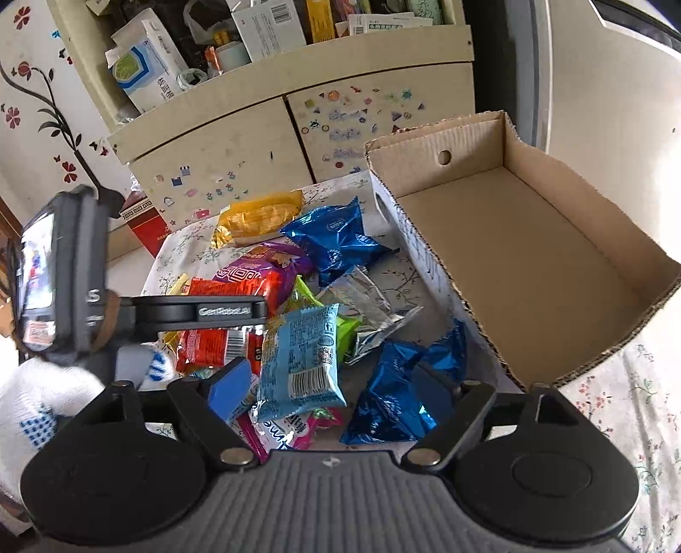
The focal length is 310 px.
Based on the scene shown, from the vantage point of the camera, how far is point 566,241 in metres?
0.260

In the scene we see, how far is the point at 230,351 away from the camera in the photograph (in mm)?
239

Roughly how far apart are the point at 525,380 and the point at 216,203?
0.484 meters

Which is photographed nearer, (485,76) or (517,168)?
(517,168)

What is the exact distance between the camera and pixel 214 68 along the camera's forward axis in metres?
0.340

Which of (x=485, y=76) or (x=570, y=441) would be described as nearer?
(x=570, y=441)

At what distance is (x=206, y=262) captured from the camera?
0.414 metres

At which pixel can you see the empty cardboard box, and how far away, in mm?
(553, 255), 256 mm

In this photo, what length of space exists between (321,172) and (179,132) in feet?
0.735

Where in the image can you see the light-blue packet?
(300,362)

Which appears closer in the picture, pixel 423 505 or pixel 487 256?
pixel 423 505

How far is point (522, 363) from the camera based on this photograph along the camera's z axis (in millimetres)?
206

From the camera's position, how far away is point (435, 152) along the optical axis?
0.333 m

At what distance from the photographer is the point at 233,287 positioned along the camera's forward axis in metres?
0.269

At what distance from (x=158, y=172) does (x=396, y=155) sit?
0.358 m

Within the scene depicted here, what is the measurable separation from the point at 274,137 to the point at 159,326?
34.8 centimetres

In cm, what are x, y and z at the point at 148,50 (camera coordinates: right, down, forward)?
(-25.4, -33.5, 29.0)

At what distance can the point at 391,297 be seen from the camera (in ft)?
0.958

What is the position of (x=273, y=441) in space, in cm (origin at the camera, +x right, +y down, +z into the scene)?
(-4.1, 10.8, 20.6)
